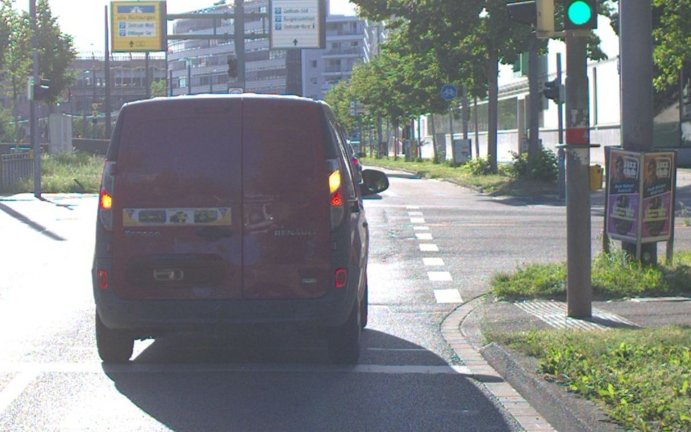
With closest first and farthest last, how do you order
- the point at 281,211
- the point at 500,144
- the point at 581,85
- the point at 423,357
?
1. the point at 281,211
2. the point at 423,357
3. the point at 581,85
4. the point at 500,144

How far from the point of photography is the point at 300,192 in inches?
545

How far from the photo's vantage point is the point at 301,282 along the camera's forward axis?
13.8 metres

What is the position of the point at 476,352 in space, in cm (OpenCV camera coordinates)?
(94, 97, 1605)

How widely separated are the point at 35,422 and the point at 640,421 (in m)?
3.27

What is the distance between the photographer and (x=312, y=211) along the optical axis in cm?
1386

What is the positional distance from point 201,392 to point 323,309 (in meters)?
1.04

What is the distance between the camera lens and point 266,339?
14509 mm

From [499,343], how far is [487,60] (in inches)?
2442

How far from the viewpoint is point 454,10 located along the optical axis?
64603mm

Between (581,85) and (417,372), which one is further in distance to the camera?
(581,85)

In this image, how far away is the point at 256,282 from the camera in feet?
45.3

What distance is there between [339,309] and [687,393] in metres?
2.86

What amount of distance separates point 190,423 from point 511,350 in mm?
3487

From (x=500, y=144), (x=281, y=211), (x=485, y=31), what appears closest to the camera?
(x=281, y=211)

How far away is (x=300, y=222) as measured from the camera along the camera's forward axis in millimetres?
13849

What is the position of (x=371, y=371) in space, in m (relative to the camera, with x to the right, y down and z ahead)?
(0.17, 1.00, 14.42)

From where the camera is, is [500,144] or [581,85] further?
[500,144]

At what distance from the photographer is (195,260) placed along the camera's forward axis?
13.9 meters

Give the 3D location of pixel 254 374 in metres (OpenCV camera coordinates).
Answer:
(-0.58, 1.01, 14.30)

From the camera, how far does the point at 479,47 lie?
255ft

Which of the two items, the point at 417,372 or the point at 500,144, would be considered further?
the point at 500,144

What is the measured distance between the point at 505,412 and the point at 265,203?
2.26 m
